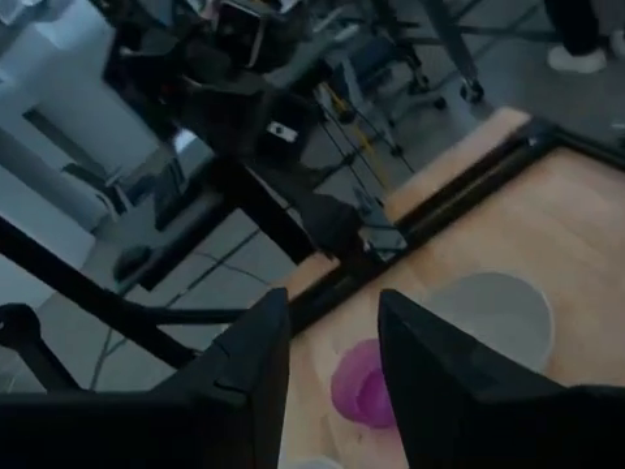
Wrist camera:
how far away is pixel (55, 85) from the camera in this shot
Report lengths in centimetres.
About 389.9 cm from the camera.
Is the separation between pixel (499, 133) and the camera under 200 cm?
Yes
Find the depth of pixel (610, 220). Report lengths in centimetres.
It's about 55.6 cm away.
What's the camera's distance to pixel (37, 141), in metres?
Estimated at 3.905 m.
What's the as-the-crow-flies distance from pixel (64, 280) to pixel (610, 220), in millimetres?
Best guess: 741 mm.
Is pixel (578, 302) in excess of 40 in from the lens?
No
